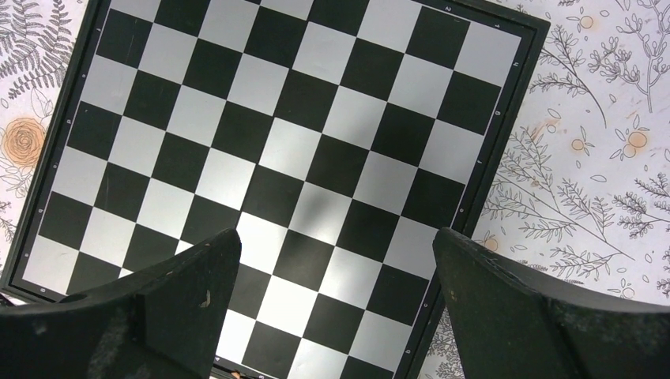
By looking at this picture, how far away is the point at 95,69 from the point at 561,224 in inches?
14.35

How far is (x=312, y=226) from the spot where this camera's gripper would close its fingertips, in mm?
95

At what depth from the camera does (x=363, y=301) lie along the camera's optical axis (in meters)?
0.242

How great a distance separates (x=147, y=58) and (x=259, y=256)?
0.165 m

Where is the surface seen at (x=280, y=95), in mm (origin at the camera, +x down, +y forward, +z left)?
(-69, 241, 41)

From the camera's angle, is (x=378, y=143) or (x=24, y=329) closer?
(x=24, y=329)

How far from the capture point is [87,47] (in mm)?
250

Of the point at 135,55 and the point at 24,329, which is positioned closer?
the point at 24,329

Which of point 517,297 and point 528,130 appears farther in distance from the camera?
point 528,130

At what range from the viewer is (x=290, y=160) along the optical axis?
0.242 meters

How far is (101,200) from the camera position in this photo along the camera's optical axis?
252 mm

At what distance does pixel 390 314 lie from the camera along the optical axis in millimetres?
241

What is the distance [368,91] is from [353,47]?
3.3 centimetres

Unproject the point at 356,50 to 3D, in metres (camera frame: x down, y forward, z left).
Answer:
(-0.100, 0.238, -0.013)

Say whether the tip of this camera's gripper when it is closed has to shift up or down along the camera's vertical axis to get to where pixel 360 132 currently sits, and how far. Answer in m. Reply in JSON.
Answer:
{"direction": "up", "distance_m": 0.061}

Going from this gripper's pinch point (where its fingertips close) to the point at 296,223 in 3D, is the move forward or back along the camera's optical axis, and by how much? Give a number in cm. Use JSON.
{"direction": "forward", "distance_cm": 9.3}

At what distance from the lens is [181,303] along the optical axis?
95 millimetres

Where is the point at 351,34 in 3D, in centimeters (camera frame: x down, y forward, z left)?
(-11.1, 23.8, -1.0)

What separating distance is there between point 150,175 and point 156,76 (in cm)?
7.3

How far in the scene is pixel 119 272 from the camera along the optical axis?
0.252 meters

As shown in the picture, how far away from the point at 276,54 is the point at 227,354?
0.721 ft

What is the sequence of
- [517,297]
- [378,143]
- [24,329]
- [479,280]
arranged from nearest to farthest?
[24,329] < [517,297] < [479,280] < [378,143]

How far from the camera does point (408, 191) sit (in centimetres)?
23.8

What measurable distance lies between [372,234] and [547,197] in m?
0.135

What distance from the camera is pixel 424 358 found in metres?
0.240

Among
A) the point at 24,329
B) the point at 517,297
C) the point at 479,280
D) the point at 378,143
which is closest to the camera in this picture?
the point at 24,329

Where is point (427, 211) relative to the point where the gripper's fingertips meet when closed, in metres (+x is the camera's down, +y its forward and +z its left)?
(-0.006, 0.088, -0.062)
